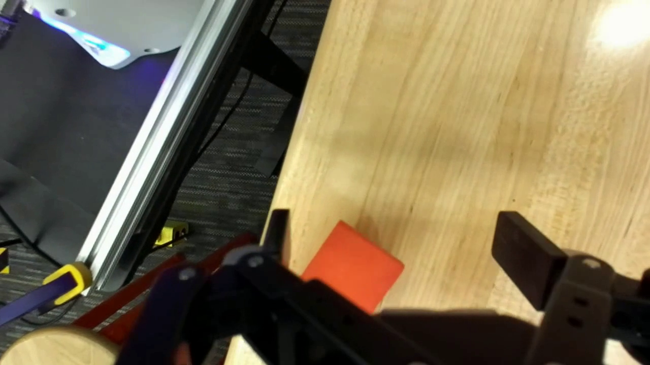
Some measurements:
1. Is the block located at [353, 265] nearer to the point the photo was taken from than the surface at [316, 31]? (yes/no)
Yes
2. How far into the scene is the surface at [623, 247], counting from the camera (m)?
Close to 0.188 m.
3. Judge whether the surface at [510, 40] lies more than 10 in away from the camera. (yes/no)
No
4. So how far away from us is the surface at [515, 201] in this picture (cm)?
Looks like 19.7 cm.
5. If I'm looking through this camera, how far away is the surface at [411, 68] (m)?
About 0.202 m.
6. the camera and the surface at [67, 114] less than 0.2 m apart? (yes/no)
No
